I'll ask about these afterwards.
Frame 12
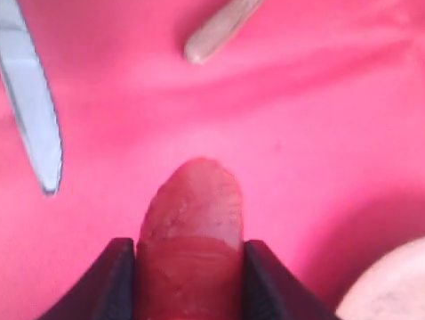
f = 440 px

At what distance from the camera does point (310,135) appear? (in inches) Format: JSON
{"answer_in": 8.6}
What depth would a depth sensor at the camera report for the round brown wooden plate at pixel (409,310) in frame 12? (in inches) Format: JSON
{"answer_in": 8.6}
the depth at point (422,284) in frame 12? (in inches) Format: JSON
{"answer_in": 8.7}
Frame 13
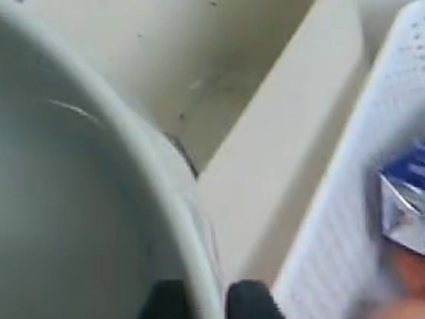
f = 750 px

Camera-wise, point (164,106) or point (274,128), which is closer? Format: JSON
{"answer": "point (274,128)"}
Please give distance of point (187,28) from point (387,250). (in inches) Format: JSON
{"answer_in": 8.2}
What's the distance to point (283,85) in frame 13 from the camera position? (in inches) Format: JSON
{"answer_in": 13.2}
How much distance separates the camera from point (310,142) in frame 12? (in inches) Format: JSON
{"answer_in": 8.6}
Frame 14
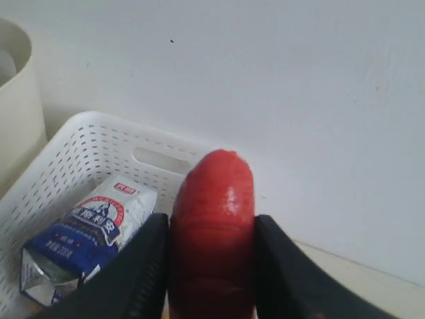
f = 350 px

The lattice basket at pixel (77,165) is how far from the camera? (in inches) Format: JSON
{"answer_in": 11.1}
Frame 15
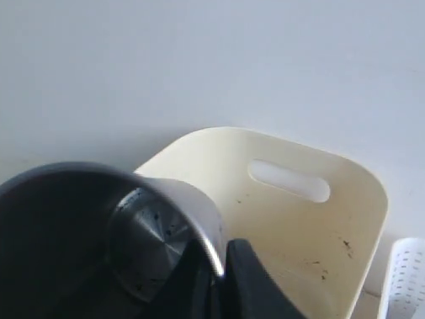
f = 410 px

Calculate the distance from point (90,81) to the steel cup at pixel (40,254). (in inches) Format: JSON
{"answer_in": 12.9}
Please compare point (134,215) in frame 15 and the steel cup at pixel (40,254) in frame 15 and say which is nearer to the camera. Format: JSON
{"answer": "steel cup at pixel (40,254) in frame 15"}
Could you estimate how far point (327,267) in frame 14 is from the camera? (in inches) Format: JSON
{"answer_in": 12.2}
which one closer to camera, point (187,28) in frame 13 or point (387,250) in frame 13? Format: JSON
{"answer": "point (387,250) in frame 13"}
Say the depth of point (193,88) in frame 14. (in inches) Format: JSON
{"answer_in": 9.5}
